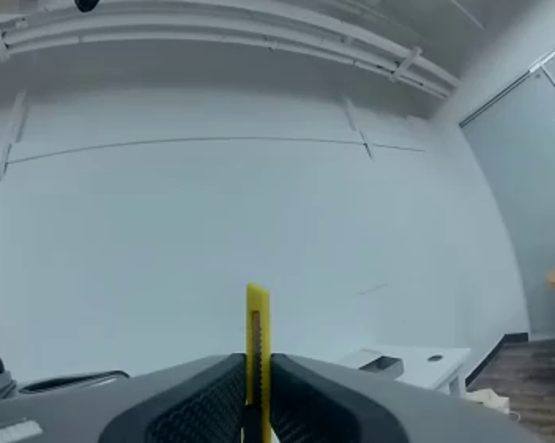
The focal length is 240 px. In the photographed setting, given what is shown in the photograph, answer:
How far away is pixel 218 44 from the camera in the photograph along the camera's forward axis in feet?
5.962

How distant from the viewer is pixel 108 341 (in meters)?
0.805

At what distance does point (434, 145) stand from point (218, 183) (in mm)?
2366

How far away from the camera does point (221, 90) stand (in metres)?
1.582

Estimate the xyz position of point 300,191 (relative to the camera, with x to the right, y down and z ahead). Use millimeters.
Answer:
(141, -185, 1451)

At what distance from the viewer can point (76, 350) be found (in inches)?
28.90

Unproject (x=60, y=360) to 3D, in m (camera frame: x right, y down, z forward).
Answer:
(-0.941, 0.594, 0.688)

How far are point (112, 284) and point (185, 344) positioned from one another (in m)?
0.433

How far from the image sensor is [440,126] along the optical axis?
7.657 ft

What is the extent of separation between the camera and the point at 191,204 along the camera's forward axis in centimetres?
118.6

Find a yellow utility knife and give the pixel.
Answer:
[257, 333]

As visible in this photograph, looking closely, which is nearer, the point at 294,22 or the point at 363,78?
the point at 294,22

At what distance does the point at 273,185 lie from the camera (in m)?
1.401

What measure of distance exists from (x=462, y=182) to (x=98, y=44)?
3.623 meters

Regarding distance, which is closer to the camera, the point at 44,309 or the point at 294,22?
the point at 44,309

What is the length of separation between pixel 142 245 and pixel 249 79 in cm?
148.8

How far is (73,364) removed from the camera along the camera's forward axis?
70.4 centimetres

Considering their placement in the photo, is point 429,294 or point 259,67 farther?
point 259,67
